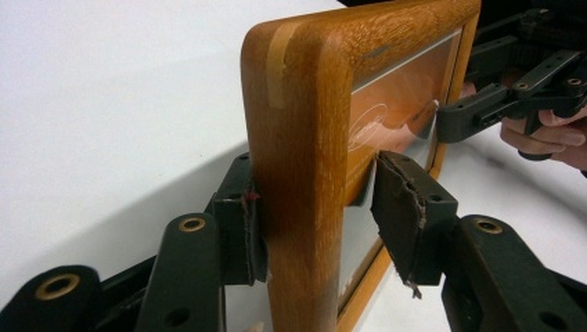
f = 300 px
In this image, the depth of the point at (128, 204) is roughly 0.143 meters.
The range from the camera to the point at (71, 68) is 0.192 meters.
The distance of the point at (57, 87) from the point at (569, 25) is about 0.319 meters.
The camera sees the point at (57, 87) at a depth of 0.178 meters.
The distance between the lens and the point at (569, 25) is 0.190 meters.
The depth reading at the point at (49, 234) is 0.124 meters.
